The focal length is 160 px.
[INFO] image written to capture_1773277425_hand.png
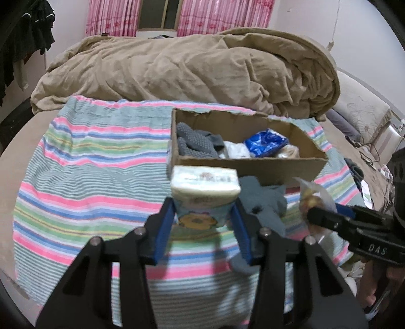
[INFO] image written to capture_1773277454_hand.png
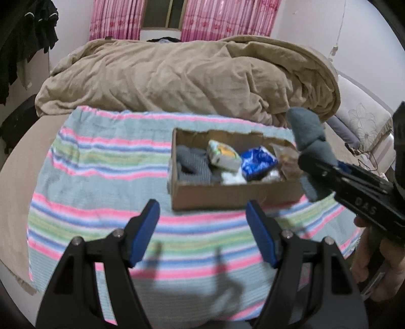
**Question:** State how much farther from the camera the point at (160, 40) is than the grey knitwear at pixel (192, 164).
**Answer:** Close to 0.464 metres.

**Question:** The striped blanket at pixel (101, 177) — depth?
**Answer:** It's roughly 0.244 metres from the lens.

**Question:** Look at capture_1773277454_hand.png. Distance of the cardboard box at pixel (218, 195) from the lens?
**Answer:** Depth: 0.197 metres.

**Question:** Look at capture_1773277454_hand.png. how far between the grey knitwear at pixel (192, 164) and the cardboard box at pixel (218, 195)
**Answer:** They're about 0.072 metres apart.

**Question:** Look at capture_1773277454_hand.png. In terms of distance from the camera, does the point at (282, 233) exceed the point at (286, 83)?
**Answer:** no

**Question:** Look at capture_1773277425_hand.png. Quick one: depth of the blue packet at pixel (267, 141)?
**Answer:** Roughly 0.253 metres from the viewpoint.

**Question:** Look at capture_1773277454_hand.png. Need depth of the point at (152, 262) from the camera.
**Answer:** Maybe 0.158 metres.

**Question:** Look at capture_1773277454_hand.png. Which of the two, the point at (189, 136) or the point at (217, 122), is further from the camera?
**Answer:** The point at (217, 122) lies farther out.

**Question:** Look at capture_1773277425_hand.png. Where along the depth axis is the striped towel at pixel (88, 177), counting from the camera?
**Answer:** Somewhere near 0.177 metres.

